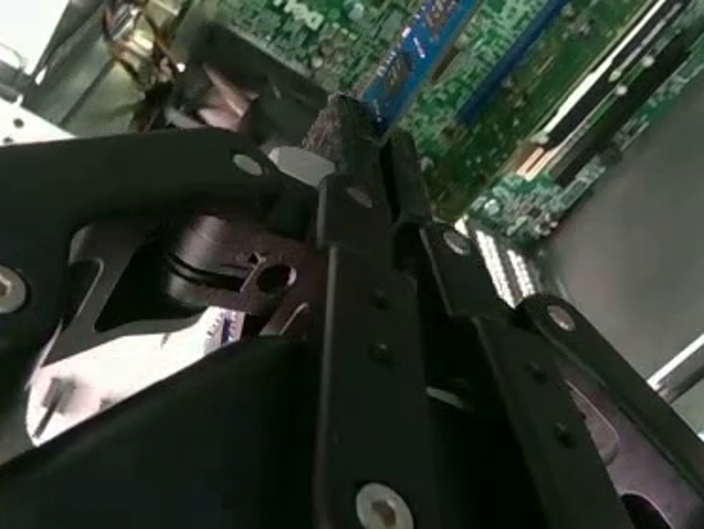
What's the depth to point 657,201, in cm?
35.4
From where the camera is, is point 140,165 the more distant one compared to point 620,12?
no
From where this photo was taken, how far away is point 76,16, in cm?
23.1
Is the camera closer to point 202,114 than to point 204,12?
yes
If you measured straight from point 453,507 to point 202,114 with a ruler, what would you get, in cm?
21.0
i need the depth for point 453,507
Use cm.
8.4
distance from point 620,12 to point 204,12, in cm?
17.9
